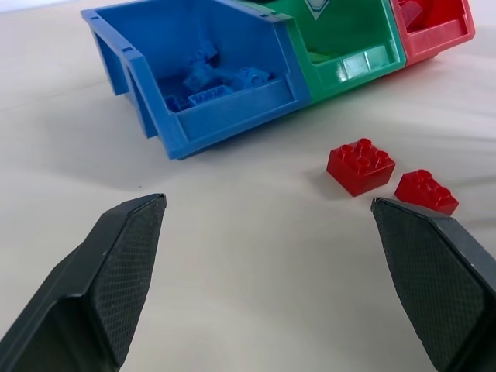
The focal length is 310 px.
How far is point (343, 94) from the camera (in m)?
0.318
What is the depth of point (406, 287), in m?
0.080
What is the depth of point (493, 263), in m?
0.062
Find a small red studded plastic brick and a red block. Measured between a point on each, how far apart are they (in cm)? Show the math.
Small red studded plastic brick: at (359, 166), depth ≈ 21.2 cm
Red block: at (417, 189), depth ≈ 20.1 cm
Gap across the image ≈ 3.8 cm
Depth gap = 21.2 - 20.1 = 1.1 cm
Total distance = sqrt(gap across the image^2 + depth gap^2) = sqrt(3.8^2 + 1.1^2) = 4.0 cm
